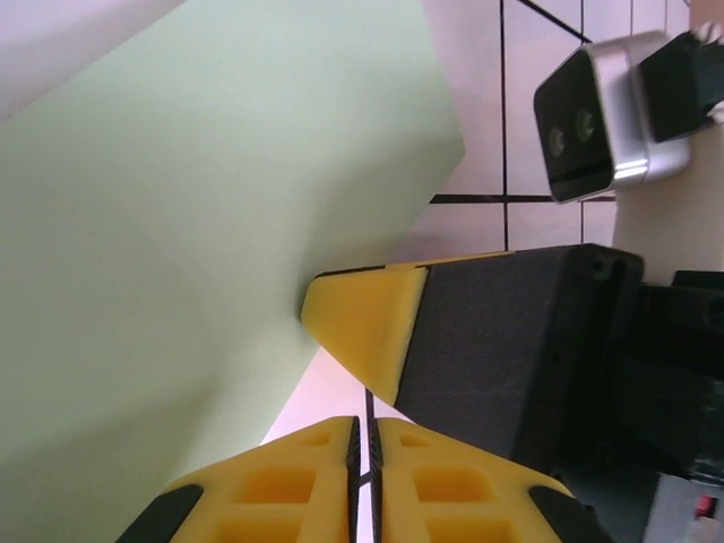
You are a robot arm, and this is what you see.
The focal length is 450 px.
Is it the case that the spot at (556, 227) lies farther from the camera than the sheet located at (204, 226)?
Yes.
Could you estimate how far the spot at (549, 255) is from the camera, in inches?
Somewhere near 4.2in.
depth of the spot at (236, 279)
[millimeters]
I'd say 123mm.
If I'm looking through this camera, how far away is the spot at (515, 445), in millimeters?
I'd say 107mm.
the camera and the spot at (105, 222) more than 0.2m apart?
No.
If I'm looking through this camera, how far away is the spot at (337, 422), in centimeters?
Roughly 8.6cm from the viewpoint.
